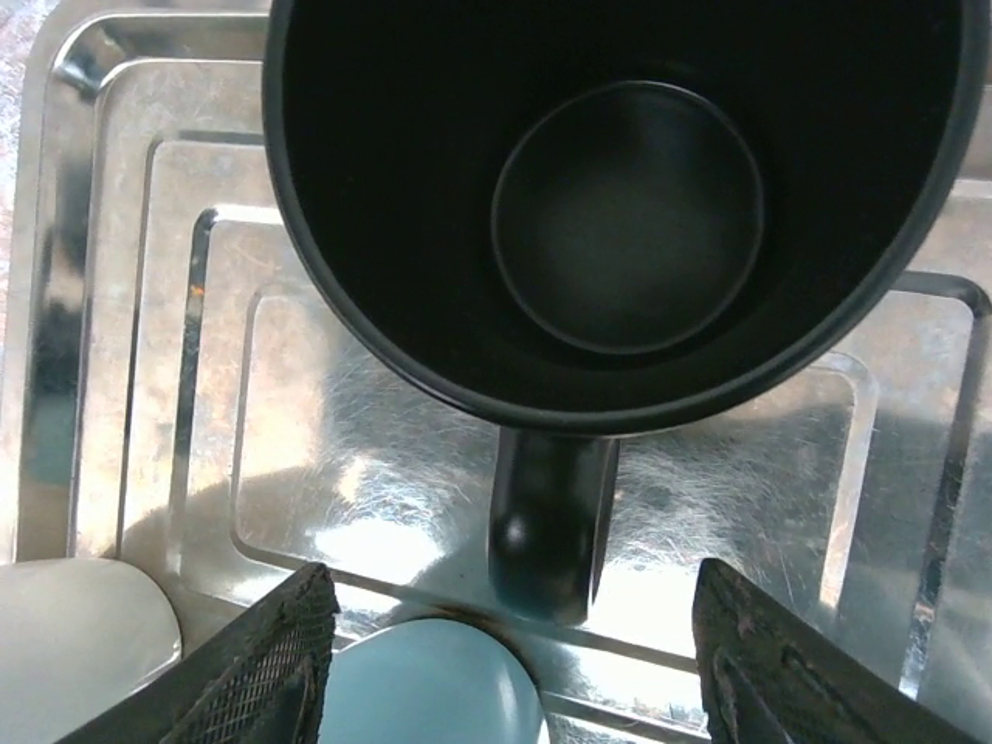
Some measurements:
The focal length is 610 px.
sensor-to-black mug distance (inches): 6
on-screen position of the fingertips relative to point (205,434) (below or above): below
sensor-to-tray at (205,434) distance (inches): 8
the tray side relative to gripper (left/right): left
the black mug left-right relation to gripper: right
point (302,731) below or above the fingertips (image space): below
